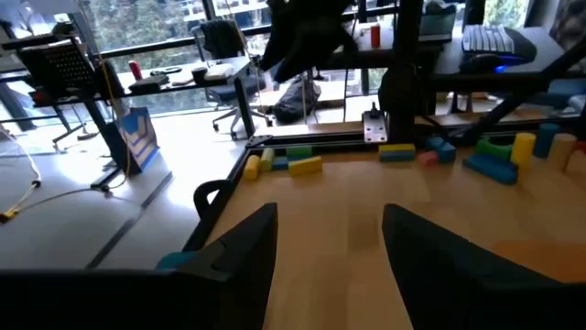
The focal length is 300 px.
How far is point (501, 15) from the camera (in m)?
2.764
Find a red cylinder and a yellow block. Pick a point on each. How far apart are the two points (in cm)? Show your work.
Red cylinder: at (133, 64), depth ~ 244.7 cm
Yellow block: at (308, 165), depth ~ 64.1 cm
Difference in the image plane ~ 162.2 cm
Depth difference = 244.7 - 64.1 = 180.6 cm
Distance = sqrt(difference in the image plane**2 + depth difference**2) = sqrt(162.2**2 + 180.6**2) = 242.7 cm
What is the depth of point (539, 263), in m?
0.378
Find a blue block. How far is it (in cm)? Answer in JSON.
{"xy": [487, 164], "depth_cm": 55.2}
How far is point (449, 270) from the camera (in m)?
0.065
